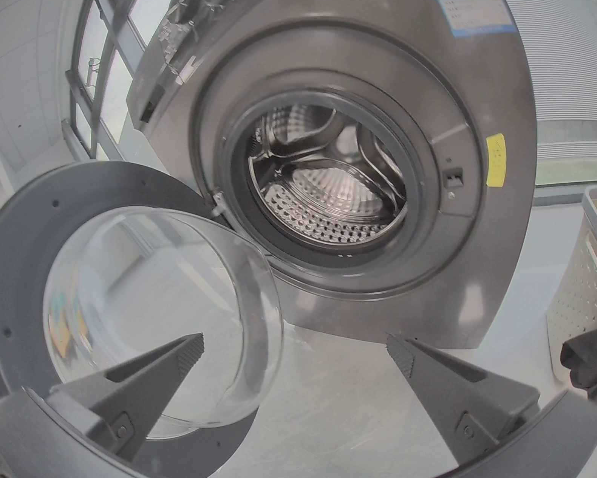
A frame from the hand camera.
**Question:** Compare the spot at [381, 327] with the spot at [463, 266]: which one is closer to the camera?
**Answer:** Out of the spot at [381, 327] and the spot at [463, 266], closest to the camera is the spot at [463, 266].

**Question:** What is the distance between the camera and the spot at [353, 274] in inches?
**Answer:** From where the picture was taken, the spot at [353, 274] is about 13.2 in away.

**Question:** How far away does the spot at [445, 161] sit from the point where this was shot in inches?
**Answer:** The distance from the camera to the spot at [445, 161] is 6.4 in.

**Question:** Tell me whether the spot at [417, 220] is closer to the camera than the spot at [412, 164]. Yes or no?
**Answer:** no

**Question:** How far does the camera sit from the spot at [331, 89] in inches?
**Answer:** The range from the camera to the spot at [331, 89] is 6.4 in.

